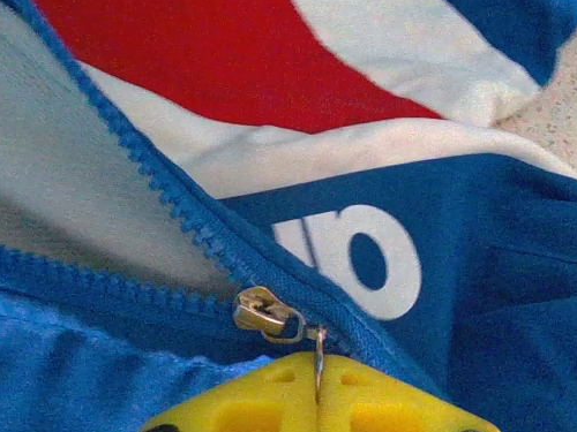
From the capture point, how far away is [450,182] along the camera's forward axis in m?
0.184

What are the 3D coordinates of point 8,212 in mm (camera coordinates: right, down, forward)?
(-111, -1, 183)

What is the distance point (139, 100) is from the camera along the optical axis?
0.200 meters

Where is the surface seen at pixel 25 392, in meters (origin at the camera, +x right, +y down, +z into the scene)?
(-0.082, 0.055, 0.144)

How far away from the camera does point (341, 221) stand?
175 millimetres

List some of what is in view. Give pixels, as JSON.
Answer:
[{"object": "zipper slider", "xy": [263, 313]}]

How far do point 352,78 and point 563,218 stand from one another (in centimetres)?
12.0

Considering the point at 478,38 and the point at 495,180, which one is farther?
the point at 478,38

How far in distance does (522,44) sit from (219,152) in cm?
19.1

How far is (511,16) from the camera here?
0.256 meters

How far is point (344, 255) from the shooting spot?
0.168 metres

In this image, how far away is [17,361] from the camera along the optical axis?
147 millimetres

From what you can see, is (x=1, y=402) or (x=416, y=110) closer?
(x=1, y=402)

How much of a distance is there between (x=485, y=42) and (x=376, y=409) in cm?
24.7

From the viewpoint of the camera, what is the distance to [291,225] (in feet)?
0.569

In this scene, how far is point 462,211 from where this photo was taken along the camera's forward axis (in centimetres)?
18.3

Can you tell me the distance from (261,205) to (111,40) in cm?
11.6

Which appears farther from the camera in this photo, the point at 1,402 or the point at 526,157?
the point at 526,157
